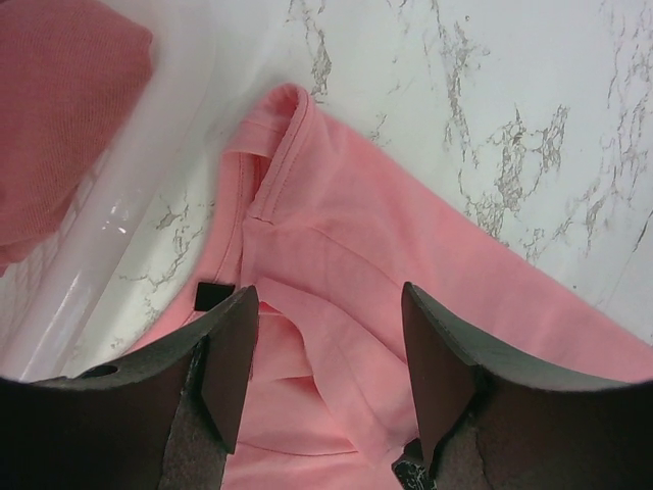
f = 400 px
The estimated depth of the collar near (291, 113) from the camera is 21.8 cm.
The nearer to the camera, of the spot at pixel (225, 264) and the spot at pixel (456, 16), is the spot at pixel (225, 264).
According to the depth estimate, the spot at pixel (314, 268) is 24.3 cm from the camera.
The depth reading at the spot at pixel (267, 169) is 20.9 cm.
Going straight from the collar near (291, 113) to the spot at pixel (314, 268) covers 9.0 cm.
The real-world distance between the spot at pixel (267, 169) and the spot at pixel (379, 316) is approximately 12.2 cm.
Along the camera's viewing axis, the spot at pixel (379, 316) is 26.6 cm out.
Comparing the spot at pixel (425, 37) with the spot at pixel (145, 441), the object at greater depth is the spot at pixel (425, 37).
